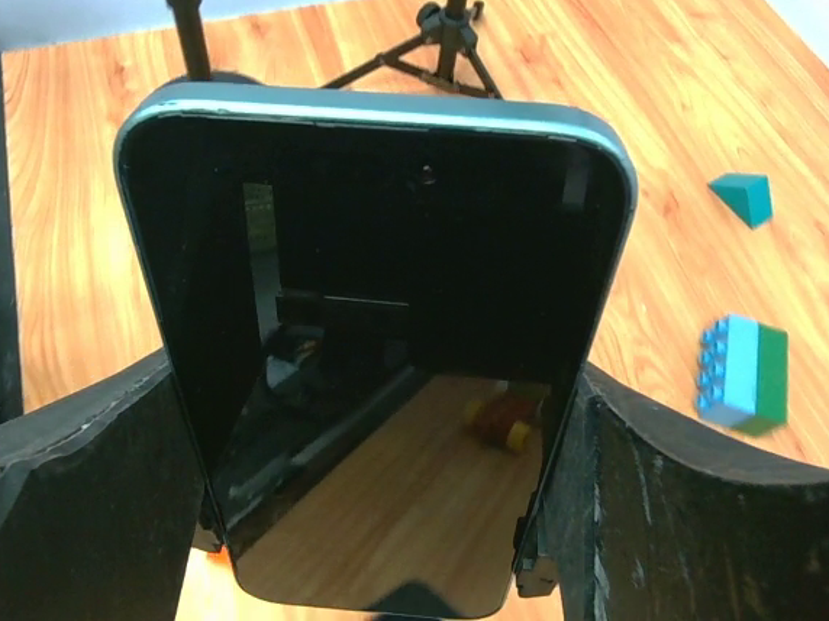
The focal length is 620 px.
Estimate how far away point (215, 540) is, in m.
0.145
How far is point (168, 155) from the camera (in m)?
0.085
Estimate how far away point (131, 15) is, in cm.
57.2
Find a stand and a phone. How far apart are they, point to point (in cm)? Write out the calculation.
Stand: pixel (447, 31), depth ~ 45.3 cm
Phone: pixel (378, 233), depth ~ 9.2 cm
Offset in the image plane ~ 17.3 cm
Depth offset = 45.3 - 9.2 = 36.1 cm
Distance = sqrt(offset in the image plane**2 + depth offset**2) = sqrt(17.3**2 + 36.1**2) = 40.0 cm
